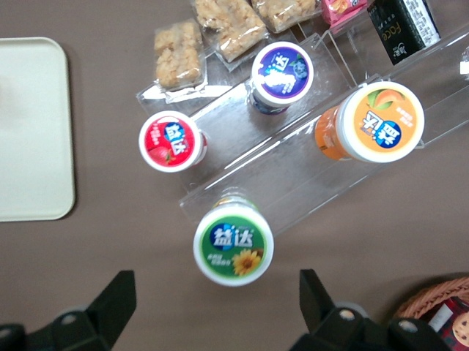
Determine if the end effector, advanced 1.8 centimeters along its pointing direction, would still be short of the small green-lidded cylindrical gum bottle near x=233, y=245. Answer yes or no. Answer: yes
